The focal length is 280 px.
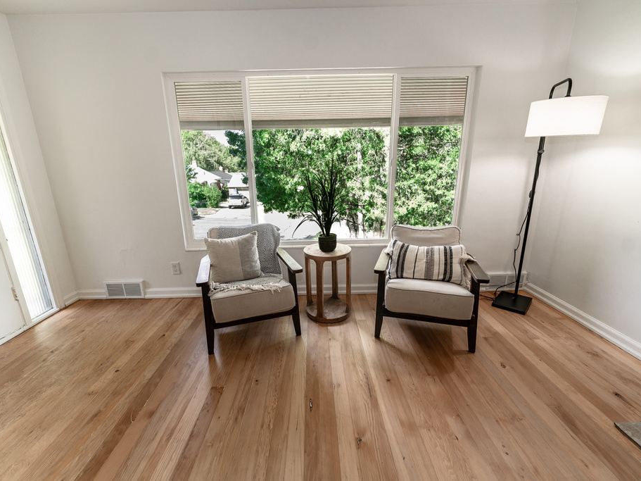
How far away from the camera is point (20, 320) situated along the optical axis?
2460mm

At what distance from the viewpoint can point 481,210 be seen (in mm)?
2993

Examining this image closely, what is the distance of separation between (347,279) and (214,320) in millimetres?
1200

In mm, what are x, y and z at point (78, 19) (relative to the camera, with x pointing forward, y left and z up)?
(2436, 2155, 1962)

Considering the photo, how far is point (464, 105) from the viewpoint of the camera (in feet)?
9.35

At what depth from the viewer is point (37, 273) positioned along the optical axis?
2.72 meters

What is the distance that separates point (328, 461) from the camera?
4.50ft

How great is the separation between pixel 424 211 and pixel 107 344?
10.7 feet

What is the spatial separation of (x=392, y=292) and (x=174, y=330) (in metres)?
1.93

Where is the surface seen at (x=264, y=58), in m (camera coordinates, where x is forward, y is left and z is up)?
(2.56, 0.51, 1.67)

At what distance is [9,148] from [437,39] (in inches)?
157

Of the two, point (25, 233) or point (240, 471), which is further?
point (25, 233)

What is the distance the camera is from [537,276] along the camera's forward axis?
9.98 feet

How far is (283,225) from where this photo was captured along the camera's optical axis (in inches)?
122

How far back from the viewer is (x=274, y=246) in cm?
269

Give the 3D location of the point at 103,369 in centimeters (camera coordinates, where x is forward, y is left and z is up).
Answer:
(201, 159, -94)

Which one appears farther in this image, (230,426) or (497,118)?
(497,118)

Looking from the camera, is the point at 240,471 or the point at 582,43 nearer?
the point at 240,471

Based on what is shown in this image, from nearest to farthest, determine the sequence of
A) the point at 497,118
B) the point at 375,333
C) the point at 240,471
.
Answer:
1. the point at 240,471
2. the point at 375,333
3. the point at 497,118

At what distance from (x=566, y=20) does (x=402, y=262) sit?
262 cm

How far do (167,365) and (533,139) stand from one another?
381 cm

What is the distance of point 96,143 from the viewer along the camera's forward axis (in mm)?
2692

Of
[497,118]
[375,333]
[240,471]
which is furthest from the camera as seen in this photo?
[497,118]
